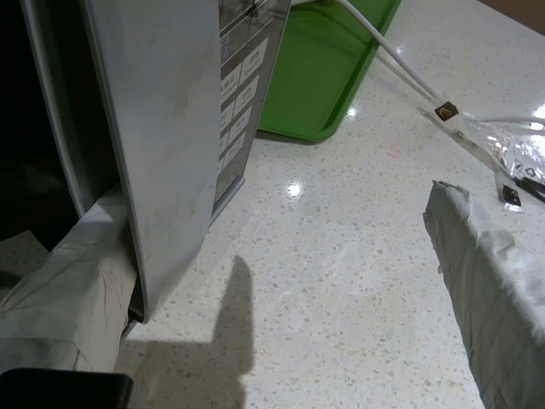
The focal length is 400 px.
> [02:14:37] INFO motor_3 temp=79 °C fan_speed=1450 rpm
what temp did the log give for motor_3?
79 °C
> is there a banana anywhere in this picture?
no, there's no banana in view.
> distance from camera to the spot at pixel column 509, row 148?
40.8 cm.
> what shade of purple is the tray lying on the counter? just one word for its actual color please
green
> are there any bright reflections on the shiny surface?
yes, a few small bright glare spots
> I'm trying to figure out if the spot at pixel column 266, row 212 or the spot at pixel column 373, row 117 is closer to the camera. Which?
The spot at pixel column 266, row 212.
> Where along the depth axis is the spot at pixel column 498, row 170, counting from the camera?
39.3 cm.
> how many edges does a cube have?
12 edges
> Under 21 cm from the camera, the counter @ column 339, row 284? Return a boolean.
False
